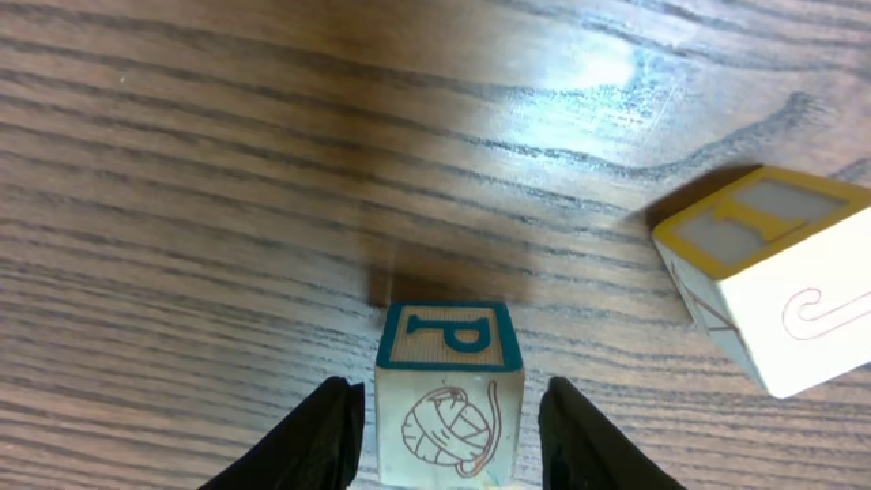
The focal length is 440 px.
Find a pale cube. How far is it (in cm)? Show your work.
Pixel: (449, 381)
Opposite edges: (374, 396), (521, 396)
Apparent span = 521 − 374 = 147 px
Physical span ≈ 2.9 cm
Depth = focal length × physical span ÷ apparent span = 440 × 2.9 ÷ 147 = 8.7 cm
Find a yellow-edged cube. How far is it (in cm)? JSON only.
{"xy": [769, 278], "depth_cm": 7.6}
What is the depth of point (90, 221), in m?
0.106
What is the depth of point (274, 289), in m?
0.112
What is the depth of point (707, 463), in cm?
12.9
